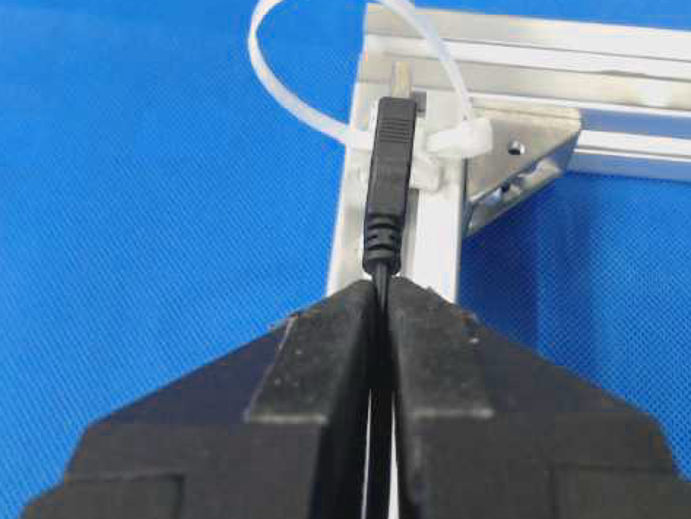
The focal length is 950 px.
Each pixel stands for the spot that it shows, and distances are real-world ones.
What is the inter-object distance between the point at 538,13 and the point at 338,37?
58 mm

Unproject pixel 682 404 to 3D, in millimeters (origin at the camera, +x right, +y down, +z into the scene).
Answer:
(77, 33, 215)

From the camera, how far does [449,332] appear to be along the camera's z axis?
0.384ft

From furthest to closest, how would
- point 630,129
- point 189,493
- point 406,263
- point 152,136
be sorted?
point 152,136
point 630,129
point 406,263
point 189,493

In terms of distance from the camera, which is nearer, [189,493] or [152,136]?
[189,493]

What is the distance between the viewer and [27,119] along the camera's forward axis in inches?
10.33

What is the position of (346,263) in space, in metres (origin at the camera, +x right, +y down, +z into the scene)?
(0.000, 0.001, 0.211)

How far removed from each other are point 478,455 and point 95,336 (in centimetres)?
16.2

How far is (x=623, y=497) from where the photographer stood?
0.08 m

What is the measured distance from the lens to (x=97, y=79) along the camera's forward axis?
10.55 inches

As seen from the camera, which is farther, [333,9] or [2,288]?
[333,9]

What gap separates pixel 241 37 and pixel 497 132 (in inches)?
3.48

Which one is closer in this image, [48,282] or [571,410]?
[571,410]

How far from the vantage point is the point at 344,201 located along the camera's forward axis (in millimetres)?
219

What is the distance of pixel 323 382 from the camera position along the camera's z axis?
105 millimetres

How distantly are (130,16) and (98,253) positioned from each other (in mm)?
79

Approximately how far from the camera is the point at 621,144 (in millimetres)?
231

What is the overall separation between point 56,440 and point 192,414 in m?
0.13

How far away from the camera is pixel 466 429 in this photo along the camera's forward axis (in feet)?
0.30

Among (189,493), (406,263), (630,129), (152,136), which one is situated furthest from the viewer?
(152,136)

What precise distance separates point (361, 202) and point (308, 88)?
60 mm

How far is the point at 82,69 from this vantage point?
270 millimetres

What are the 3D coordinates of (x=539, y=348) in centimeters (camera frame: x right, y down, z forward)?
(4.6, 2.1, 22.2)
